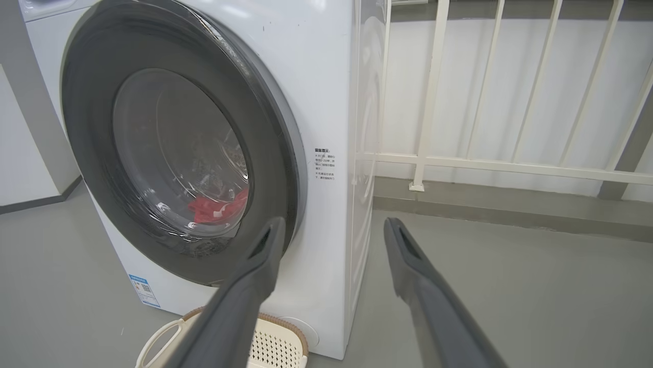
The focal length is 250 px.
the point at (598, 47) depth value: 91.1 centimeters
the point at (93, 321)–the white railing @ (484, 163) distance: 160.0 centimeters
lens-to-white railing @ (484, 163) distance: 117.6 centimeters
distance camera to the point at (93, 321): 70.0 centimeters
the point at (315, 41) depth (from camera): 30.0 centimeters
